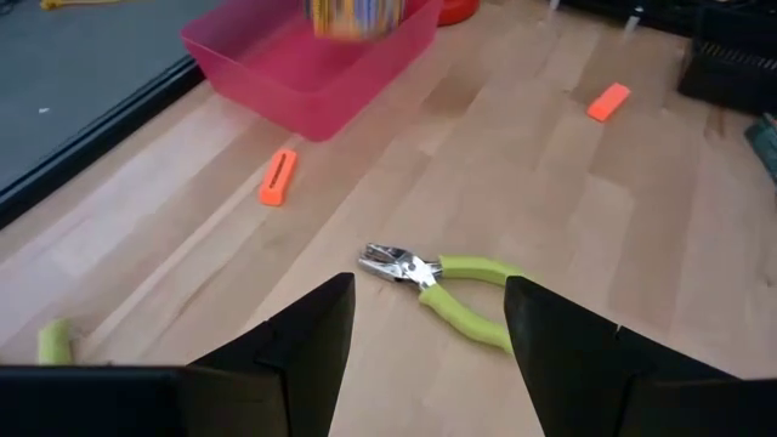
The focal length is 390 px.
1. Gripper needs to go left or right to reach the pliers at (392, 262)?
Left
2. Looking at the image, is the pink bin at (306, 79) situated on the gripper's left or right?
Left
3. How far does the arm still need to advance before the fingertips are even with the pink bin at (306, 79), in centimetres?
39.2 centimetres
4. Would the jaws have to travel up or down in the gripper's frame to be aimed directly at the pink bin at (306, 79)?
Up
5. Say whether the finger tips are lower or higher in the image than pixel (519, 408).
Higher
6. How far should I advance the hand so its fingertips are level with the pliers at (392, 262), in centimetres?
18.7 centimetres
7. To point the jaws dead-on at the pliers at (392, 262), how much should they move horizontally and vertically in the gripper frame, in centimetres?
Left 1.0 centimetres / down 8.1 centimetres
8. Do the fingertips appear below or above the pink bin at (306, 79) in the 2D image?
Below
